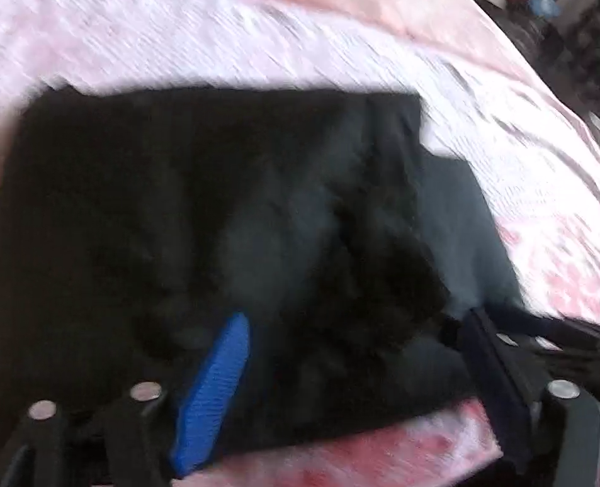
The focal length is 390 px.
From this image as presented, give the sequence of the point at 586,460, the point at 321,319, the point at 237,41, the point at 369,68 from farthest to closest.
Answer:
1. the point at 369,68
2. the point at 237,41
3. the point at 321,319
4. the point at 586,460

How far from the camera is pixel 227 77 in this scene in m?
0.353

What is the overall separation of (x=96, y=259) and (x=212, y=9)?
383mm

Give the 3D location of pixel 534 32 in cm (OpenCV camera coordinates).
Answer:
(141.6, -129.3, 178.7)

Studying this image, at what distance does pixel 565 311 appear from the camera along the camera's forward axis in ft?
1.167

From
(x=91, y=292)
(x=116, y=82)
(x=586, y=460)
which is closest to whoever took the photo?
(x=586, y=460)

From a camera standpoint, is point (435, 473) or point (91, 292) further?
point (435, 473)

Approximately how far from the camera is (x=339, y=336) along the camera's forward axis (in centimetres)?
19.0

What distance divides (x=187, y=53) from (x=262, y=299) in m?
0.297

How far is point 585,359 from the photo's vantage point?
6.31 inches

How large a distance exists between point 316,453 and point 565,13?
120.66 inches

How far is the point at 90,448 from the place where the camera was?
0.064 meters

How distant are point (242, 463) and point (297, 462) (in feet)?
0.108

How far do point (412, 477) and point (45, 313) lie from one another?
237mm

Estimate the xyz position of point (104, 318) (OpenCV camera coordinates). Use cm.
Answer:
(-8.6, 3.3, 15.1)

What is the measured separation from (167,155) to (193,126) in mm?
21

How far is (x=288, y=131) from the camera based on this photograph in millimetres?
188

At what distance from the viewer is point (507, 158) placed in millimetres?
485

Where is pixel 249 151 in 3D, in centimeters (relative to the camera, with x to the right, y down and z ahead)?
(-2.5, -4.3, 18.1)

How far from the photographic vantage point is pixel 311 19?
1.564 feet

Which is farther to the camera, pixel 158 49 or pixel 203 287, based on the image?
pixel 158 49

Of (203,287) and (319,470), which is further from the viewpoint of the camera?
(319,470)

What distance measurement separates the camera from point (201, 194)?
171mm
